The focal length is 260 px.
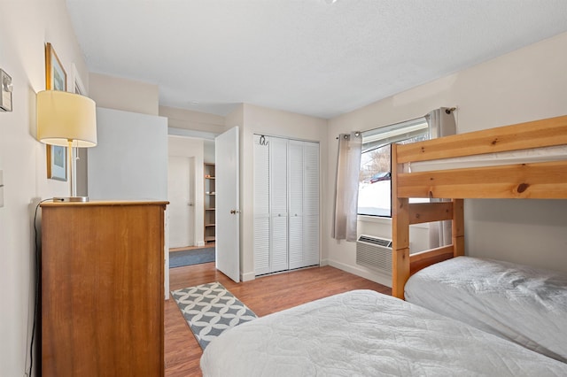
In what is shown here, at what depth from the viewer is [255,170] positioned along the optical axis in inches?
140

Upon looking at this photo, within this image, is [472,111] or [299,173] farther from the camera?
[299,173]

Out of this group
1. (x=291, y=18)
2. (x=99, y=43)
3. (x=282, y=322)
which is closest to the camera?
(x=282, y=322)

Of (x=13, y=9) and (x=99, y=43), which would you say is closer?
(x=13, y=9)

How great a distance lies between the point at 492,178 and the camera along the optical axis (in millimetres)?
1436

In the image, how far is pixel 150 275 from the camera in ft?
3.96

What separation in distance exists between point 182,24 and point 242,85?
1.08 m

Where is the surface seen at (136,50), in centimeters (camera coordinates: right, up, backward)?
(-125, 118, -218)

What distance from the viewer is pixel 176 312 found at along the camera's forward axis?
100 inches

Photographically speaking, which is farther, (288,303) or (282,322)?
(288,303)

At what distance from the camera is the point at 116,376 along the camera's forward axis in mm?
1133

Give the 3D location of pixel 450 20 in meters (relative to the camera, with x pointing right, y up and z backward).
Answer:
(1.16, 1.17, -1.78)

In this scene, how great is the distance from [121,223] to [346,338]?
1101mm

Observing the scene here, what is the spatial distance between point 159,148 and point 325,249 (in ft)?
9.40

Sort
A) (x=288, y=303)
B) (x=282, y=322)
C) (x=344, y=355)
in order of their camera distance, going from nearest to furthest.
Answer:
(x=344, y=355) < (x=282, y=322) < (x=288, y=303)

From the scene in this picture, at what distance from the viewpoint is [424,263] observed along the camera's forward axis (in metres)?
2.09

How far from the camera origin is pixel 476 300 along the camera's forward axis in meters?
1.52

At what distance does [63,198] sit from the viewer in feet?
3.97

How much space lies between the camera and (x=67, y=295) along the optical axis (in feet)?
3.56

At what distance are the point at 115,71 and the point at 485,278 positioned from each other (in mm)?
3580

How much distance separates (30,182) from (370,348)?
1555 mm

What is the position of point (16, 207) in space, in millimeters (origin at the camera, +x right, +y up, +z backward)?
(-991, -71, -950)

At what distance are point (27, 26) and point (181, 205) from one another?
491cm
